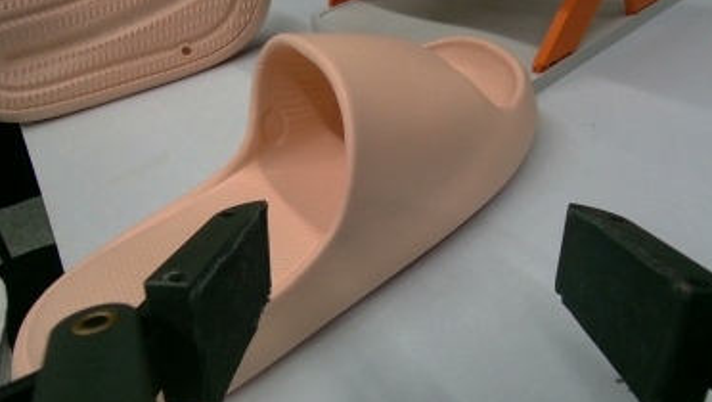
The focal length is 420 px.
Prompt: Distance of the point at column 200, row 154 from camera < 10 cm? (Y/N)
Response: N.

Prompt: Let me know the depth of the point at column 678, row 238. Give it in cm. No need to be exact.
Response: 16 cm.

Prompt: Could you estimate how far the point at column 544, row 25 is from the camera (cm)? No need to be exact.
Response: 30 cm.

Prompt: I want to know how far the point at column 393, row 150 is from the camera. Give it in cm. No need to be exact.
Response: 15 cm.

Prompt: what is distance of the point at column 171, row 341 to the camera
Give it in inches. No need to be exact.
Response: 3 in.

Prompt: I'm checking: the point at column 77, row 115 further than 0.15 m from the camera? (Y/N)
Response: Y.

